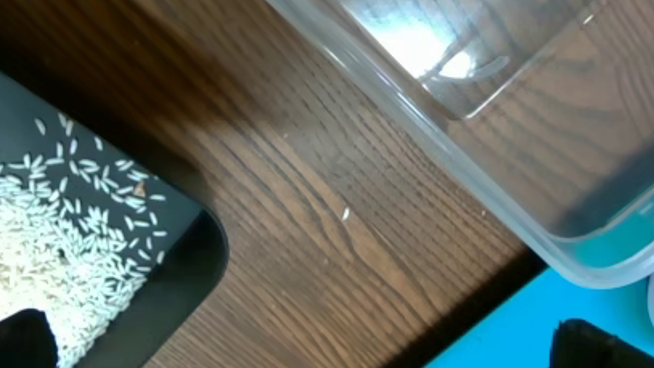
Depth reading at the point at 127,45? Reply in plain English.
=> Looking through the camera, the point at 127,45 is about 187 millimeters away.
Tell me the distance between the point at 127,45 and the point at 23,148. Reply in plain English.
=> Measured point to point, the point at 127,45 and the point at 23,148 are 56 millimeters apart.
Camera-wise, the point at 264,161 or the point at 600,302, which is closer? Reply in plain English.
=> In this photo, of the point at 264,161 and the point at 600,302, the one closer to the camera is the point at 264,161.
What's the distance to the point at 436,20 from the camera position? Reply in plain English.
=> In this image, the depth of the point at 436,20 is roughly 203 millimeters.
